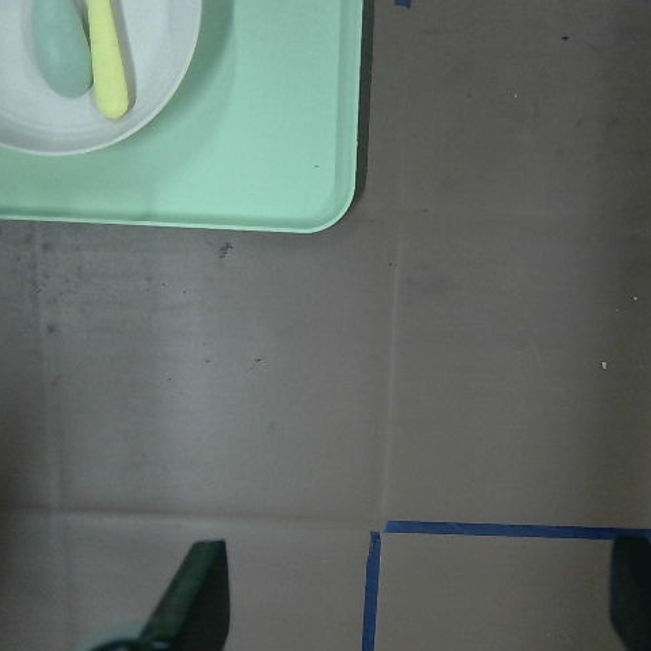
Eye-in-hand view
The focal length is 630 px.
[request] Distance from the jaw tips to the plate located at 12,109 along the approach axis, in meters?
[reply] 0.276 m
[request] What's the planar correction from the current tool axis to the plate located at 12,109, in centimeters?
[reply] left 25.3 cm and up 17.6 cm
